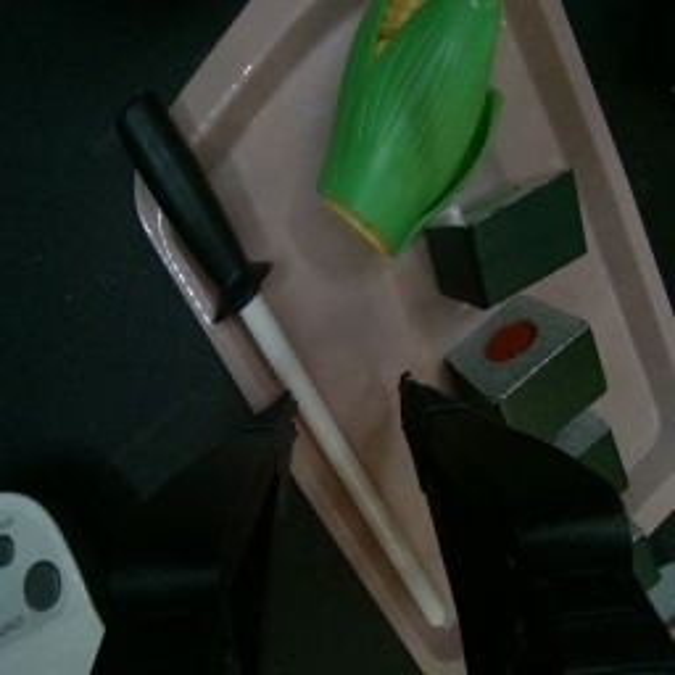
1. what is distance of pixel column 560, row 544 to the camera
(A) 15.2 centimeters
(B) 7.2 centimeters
(B) 7.2 centimeters
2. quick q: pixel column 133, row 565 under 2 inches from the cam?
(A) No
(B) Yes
(A) No
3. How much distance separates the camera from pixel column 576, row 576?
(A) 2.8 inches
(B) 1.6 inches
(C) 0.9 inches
(A) 2.8 inches
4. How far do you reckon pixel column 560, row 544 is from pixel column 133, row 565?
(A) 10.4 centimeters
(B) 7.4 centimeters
(B) 7.4 centimeters
